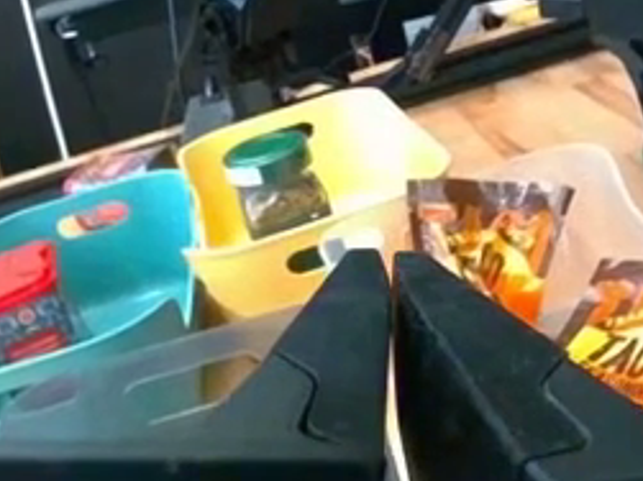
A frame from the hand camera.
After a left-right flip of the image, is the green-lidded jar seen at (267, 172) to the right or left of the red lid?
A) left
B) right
A) left
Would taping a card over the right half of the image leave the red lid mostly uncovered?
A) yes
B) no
A) yes
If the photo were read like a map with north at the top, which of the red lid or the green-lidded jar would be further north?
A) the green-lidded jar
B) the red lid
A) the green-lidded jar
